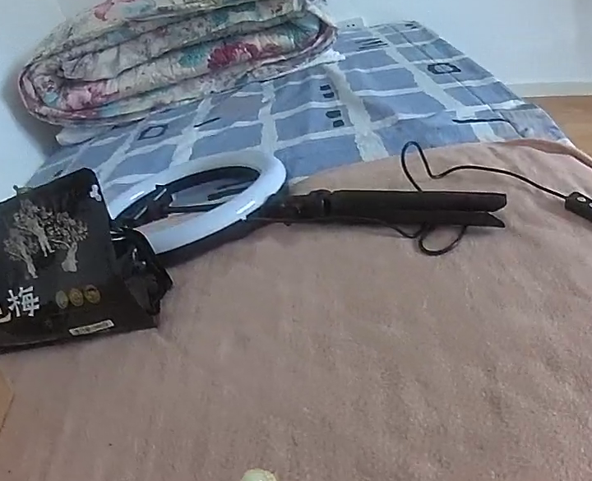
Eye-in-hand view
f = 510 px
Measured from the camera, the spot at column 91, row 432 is 13 in away.
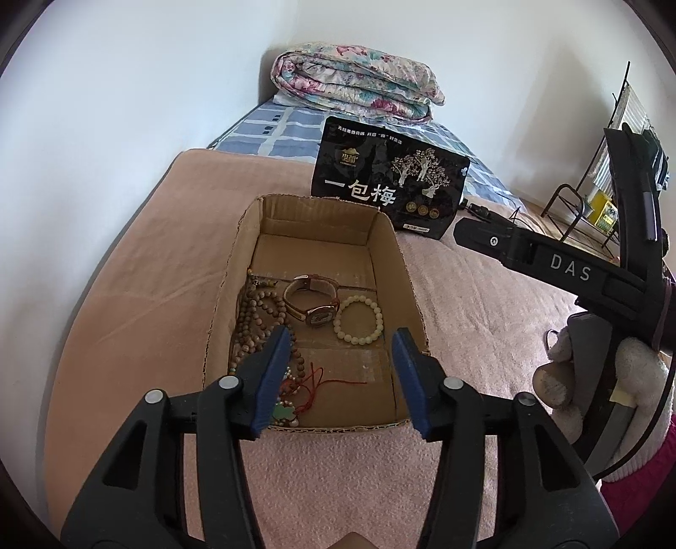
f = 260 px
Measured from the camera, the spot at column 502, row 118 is 52 in away.
